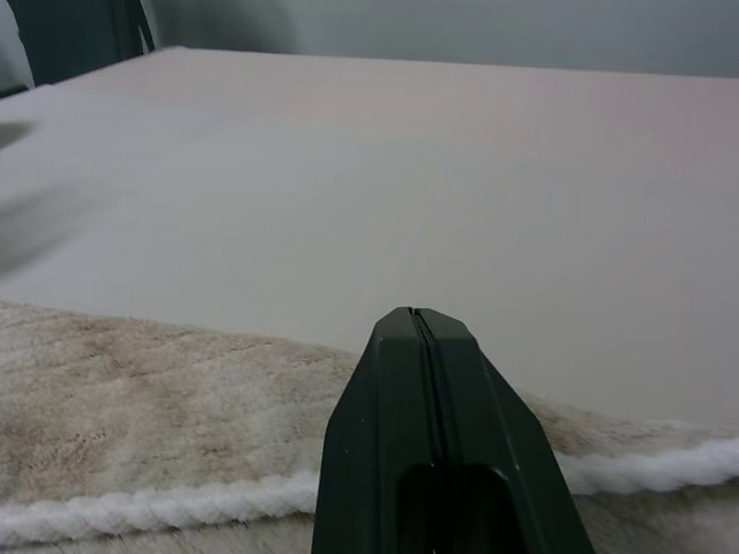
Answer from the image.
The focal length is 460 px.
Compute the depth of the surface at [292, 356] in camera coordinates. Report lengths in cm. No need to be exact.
It's about 11 centimetres away.
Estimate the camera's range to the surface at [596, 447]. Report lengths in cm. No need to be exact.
Roughly 8 centimetres from the viewpoint.
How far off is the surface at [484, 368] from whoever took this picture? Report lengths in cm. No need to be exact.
Looks like 7 centimetres.
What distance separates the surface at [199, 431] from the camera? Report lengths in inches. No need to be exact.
Somewhere near 4 inches.
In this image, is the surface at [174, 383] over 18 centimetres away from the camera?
no
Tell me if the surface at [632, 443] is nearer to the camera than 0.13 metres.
yes
